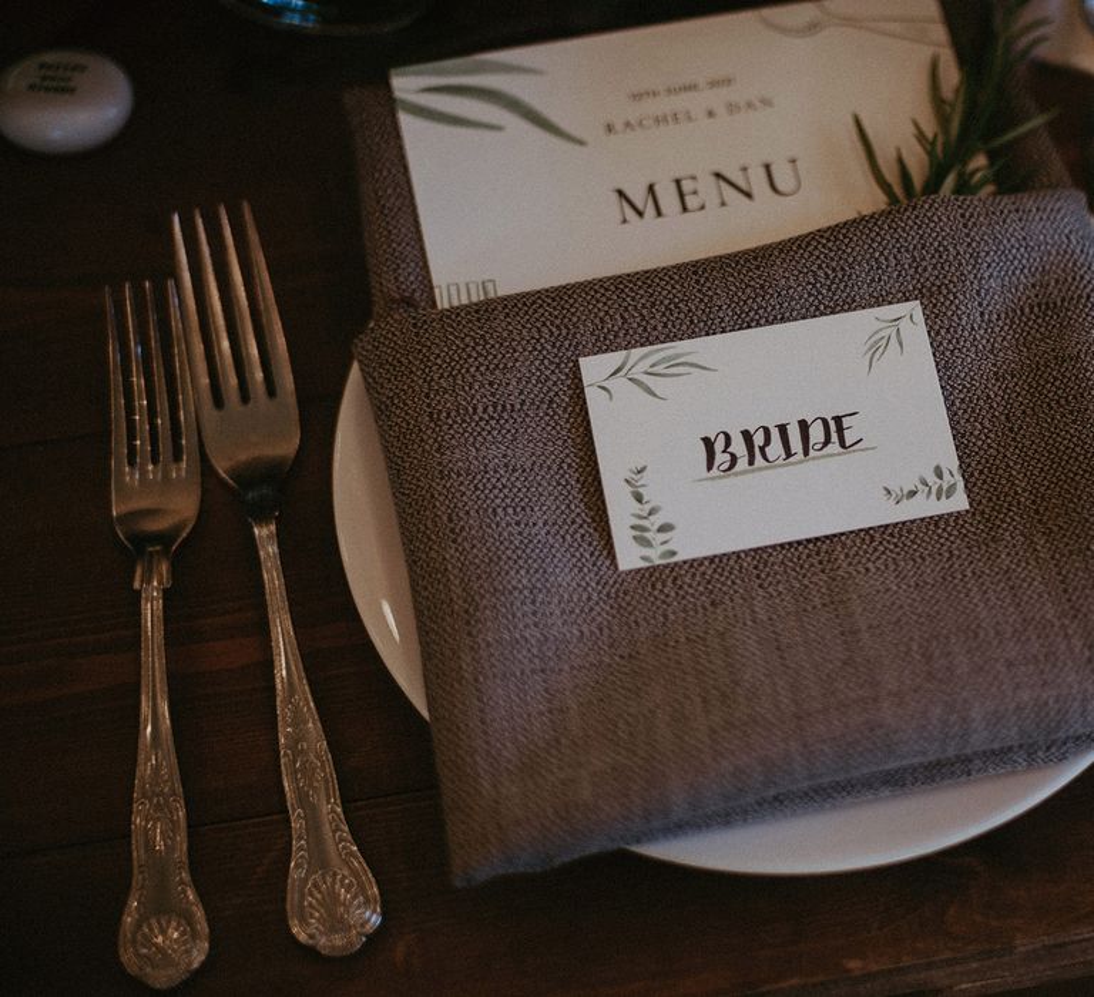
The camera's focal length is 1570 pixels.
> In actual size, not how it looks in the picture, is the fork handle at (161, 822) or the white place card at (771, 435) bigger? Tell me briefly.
Probably the fork handle.
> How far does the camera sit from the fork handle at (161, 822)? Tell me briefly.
Approximately 39.9cm.
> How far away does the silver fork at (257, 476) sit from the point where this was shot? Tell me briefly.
43.2cm from the camera.
